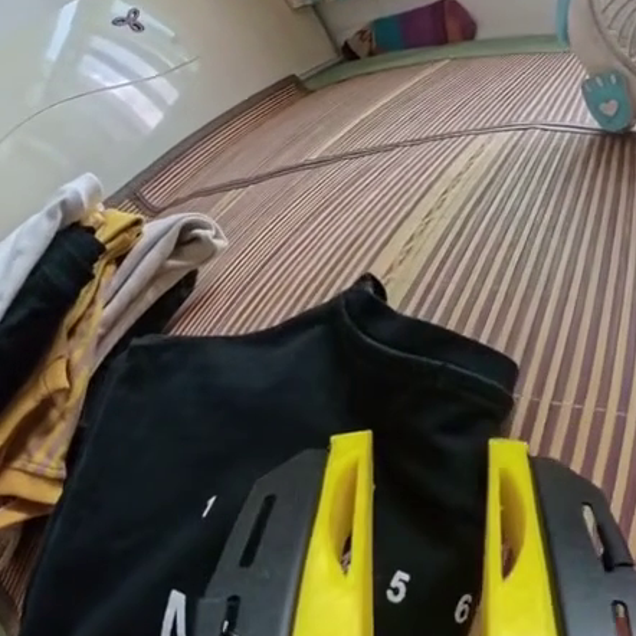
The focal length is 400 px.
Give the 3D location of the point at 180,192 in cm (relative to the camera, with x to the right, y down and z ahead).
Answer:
(-39.7, -36.8, 116.0)

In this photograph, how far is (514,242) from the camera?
0.325m

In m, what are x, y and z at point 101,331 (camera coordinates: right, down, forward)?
(-0.244, 0.001, 0.440)

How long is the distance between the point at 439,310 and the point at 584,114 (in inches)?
18.84

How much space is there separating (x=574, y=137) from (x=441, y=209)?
9.51 inches

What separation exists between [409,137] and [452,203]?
311 mm

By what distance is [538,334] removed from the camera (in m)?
0.244

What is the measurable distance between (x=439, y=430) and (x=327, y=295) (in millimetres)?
220

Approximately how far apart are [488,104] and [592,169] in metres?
0.365

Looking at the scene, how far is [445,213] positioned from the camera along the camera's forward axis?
40.2 cm

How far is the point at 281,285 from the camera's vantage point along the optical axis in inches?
17.14

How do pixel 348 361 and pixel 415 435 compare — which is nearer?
pixel 415 435

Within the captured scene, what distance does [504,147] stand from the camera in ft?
1.580

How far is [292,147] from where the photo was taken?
3.073 ft

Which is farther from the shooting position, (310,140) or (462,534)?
(310,140)

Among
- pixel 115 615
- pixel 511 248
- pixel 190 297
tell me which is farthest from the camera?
pixel 190 297

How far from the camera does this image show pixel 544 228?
326 millimetres

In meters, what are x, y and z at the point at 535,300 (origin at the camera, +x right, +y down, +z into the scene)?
(0.155, -0.021, 0.268)

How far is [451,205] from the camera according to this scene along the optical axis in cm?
41.0

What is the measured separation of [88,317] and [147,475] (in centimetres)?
23.3

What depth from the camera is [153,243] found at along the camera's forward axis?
1.567 ft

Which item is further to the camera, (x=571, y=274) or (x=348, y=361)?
(x=571, y=274)

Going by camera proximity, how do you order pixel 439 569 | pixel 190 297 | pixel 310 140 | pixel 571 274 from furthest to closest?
pixel 310 140 → pixel 190 297 → pixel 571 274 → pixel 439 569
